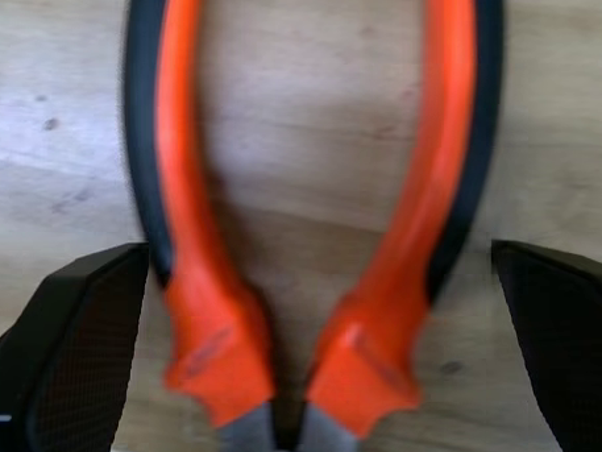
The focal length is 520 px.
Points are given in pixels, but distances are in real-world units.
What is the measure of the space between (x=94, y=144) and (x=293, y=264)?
0.047 metres

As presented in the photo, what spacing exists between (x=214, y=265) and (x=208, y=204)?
17 mm

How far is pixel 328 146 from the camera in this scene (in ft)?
0.336

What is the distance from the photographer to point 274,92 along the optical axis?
0.101 meters

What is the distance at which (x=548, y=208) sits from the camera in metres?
0.106

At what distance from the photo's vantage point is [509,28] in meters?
0.102

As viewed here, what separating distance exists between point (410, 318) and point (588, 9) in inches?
2.74

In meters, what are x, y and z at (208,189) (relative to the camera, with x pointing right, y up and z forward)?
(-0.019, 0.007, 0.103)

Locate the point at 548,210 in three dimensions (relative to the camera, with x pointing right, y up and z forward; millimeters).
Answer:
(49, 3, 106)

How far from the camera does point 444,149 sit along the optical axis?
90 mm

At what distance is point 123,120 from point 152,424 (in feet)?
0.203

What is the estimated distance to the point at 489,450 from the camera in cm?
10.9

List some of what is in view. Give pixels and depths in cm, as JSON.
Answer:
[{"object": "orange-and-black pliers", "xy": [189, 224], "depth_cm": 9.0}]

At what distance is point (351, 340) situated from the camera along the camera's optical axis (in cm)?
8.9

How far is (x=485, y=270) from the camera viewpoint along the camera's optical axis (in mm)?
106
